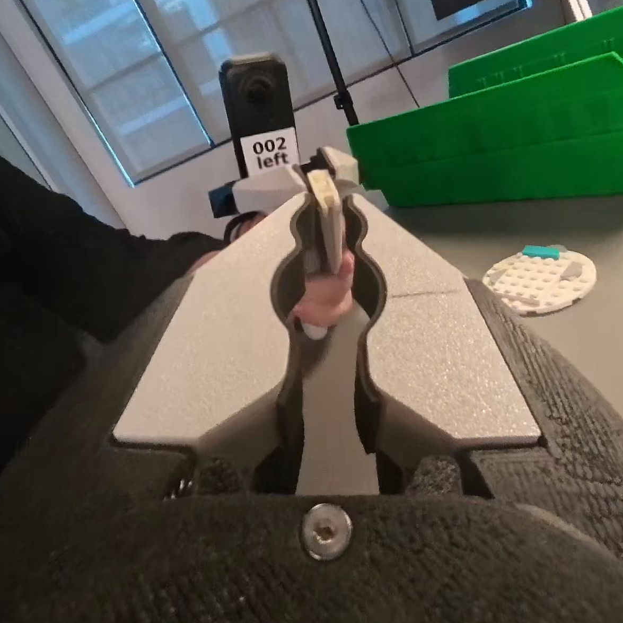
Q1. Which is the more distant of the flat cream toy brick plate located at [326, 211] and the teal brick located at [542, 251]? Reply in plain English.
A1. I'd go with the teal brick.

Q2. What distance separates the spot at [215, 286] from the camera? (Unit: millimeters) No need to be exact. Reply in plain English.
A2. Somewhere near 95 mm.

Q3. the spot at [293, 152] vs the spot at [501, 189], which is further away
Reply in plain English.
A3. It would be the spot at [501, 189].

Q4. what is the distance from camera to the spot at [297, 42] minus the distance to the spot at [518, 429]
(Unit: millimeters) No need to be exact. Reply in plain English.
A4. by 2482 mm

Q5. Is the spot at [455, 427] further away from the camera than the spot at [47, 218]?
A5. no

